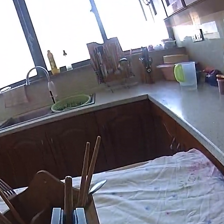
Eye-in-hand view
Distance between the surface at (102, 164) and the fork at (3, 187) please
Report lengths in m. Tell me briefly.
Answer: About 1.146m, straight-line.
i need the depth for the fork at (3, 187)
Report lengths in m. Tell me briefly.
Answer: Roughly 0.312m.
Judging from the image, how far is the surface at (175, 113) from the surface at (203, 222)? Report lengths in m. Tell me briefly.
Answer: Around 0.543m, point to point.
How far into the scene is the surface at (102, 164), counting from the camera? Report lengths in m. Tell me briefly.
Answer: The surface at (102, 164) sits about 1.427m away.
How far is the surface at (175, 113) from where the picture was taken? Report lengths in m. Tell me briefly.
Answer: 0.845m, roughly.
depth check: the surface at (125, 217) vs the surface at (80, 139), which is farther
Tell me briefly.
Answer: The surface at (80, 139) lies farther out.
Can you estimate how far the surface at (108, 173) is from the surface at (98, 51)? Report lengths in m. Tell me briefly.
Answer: Roughly 1.205m in a straight line.
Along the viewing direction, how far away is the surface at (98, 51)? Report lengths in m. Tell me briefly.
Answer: Looks like 1.599m.
